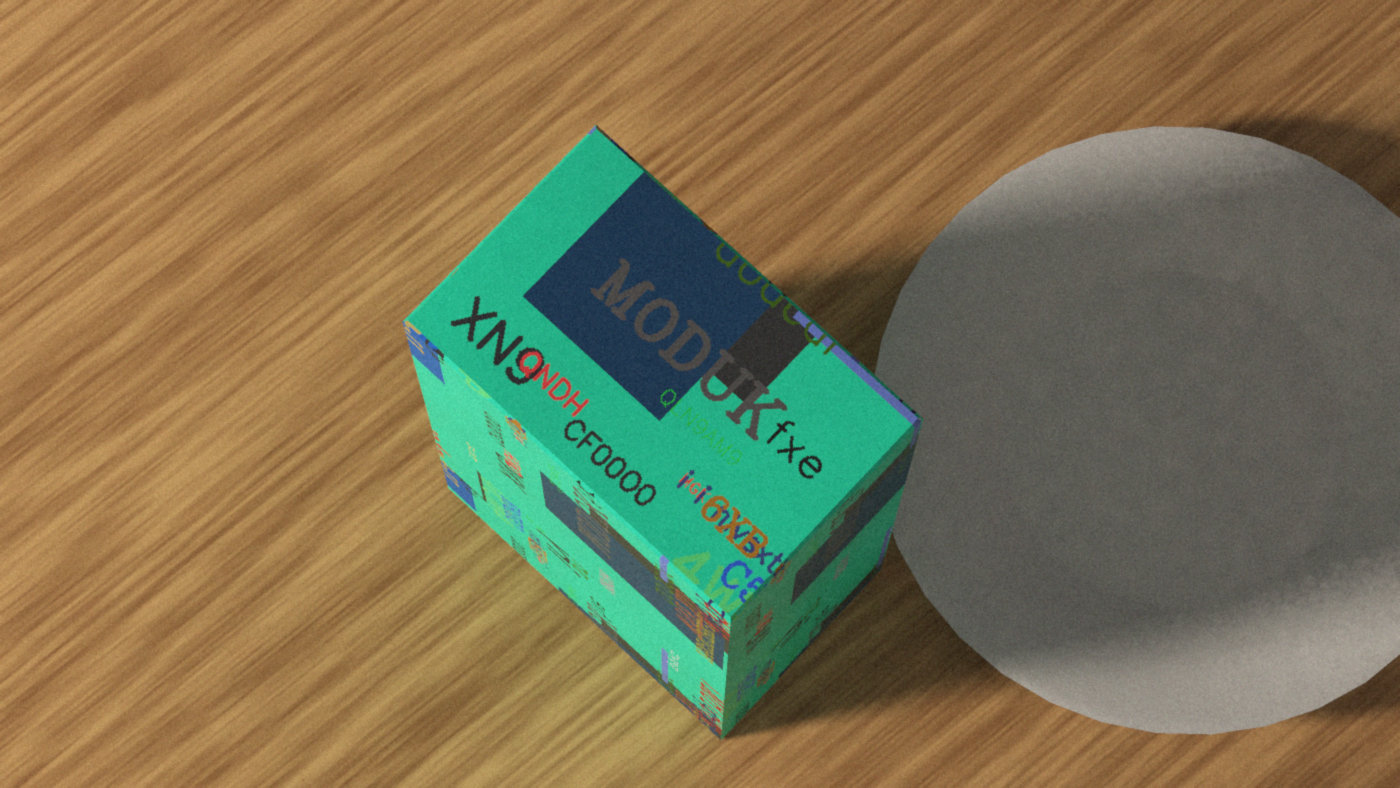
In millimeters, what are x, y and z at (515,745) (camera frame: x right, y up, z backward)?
(-45, -87, -947)

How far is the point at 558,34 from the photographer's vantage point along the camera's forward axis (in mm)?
990

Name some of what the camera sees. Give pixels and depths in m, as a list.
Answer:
- box (660,430): 0.793 m

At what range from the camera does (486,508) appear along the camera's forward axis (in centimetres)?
93.6

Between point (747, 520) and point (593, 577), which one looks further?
point (593, 577)

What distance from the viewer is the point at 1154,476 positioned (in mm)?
960

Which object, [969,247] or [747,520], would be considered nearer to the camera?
[747,520]

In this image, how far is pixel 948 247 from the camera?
95.9 cm

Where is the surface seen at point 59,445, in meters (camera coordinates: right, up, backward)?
(-0.161, -0.013, -0.964)

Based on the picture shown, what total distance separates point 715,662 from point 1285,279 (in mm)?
208

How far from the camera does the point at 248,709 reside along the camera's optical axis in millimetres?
949

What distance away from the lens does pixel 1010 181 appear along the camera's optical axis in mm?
962

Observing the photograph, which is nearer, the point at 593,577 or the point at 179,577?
the point at 593,577

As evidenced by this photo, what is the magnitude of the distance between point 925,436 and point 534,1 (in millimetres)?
154

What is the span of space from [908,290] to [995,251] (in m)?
0.03

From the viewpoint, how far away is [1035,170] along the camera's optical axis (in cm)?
96.3

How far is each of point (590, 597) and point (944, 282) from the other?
122 millimetres

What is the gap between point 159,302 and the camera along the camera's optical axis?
3.190 feet
